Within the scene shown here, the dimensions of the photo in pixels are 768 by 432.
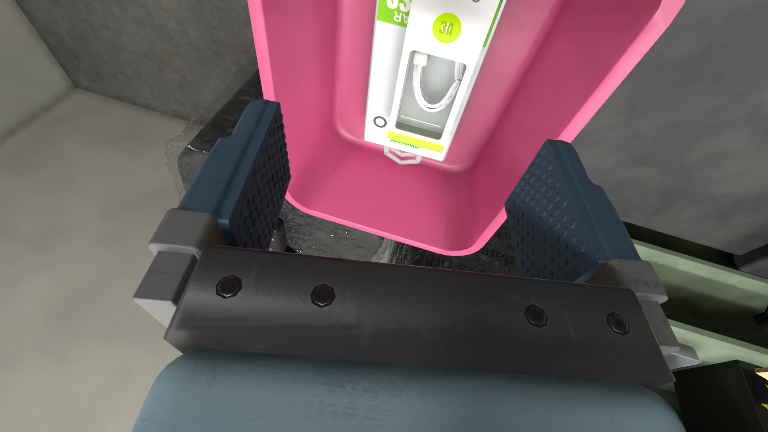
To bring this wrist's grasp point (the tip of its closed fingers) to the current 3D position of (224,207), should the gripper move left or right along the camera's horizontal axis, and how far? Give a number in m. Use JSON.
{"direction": "left", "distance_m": 0.049}

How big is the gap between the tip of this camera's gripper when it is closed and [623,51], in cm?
13.1

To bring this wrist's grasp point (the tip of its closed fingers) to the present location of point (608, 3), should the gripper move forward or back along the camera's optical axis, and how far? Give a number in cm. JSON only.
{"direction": "forward", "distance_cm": 5.4}

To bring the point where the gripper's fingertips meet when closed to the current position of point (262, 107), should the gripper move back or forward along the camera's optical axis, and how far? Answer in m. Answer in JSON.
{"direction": "back", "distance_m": 0.023}

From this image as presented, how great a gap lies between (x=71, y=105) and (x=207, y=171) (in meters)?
2.013

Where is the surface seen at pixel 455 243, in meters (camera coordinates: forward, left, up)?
(0.343, -0.076, -0.029)

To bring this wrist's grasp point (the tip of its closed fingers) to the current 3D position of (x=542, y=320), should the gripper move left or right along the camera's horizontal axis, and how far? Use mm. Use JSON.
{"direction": "right", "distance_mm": 22}

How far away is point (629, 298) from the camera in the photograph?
7.2 centimetres

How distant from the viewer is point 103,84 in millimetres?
1477

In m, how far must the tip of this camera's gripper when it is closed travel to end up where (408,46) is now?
0.138

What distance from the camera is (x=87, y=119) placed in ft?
4.738

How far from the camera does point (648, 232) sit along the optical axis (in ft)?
3.933

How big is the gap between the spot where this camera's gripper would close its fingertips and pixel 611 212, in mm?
70

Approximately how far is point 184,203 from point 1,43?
1933 mm

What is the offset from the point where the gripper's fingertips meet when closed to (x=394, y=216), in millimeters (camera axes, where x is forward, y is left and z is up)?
(225, -2, -23)

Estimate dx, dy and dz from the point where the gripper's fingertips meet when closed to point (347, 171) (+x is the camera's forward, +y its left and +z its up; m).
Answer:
(0.245, 0.052, 0.029)

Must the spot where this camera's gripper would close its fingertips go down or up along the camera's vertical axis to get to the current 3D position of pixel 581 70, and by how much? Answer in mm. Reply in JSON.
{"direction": "up", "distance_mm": 66}

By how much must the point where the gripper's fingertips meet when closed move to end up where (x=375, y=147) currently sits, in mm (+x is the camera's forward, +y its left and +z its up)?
(265, 20, 61)

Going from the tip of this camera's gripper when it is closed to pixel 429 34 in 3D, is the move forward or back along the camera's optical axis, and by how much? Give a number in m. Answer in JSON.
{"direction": "forward", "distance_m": 0.089}

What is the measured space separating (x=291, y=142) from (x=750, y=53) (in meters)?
0.361
